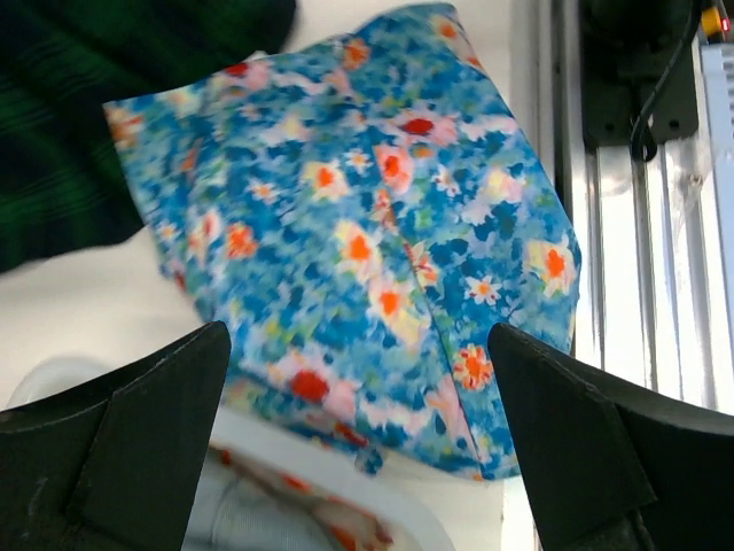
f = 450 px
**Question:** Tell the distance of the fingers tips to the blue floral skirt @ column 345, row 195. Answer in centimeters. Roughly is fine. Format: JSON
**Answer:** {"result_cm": 16}

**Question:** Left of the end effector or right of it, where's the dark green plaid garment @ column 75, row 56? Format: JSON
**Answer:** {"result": "left"}

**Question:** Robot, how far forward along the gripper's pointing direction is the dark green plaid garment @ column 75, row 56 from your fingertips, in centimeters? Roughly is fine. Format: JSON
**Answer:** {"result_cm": 24}

